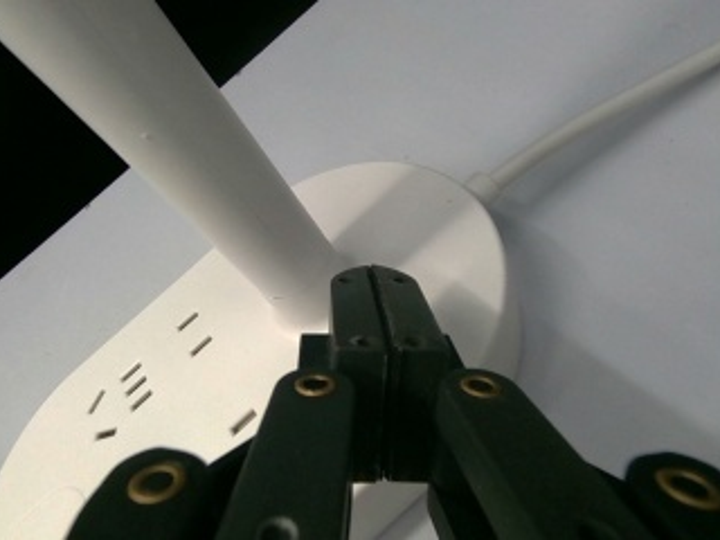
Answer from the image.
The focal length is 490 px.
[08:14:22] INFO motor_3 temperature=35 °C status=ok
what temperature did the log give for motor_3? the log has motor_3 at 35 °c.
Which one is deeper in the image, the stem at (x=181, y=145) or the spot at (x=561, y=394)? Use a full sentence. Out of the spot at (x=561, y=394) and the stem at (x=181, y=145), the one further from the camera is the spot at (x=561, y=394).
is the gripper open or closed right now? it's closed
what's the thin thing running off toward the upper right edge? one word cable
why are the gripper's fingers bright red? they're not red, they're black
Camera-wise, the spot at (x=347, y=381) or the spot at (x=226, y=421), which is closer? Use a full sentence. Checking the spot at (x=347, y=381) against the spot at (x=226, y=421), the one with less depth is the spot at (x=347, y=381).
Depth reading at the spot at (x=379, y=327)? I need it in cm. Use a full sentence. Relative to the camera, the spot at (x=379, y=327) sits at a depth of 8.1 cm.
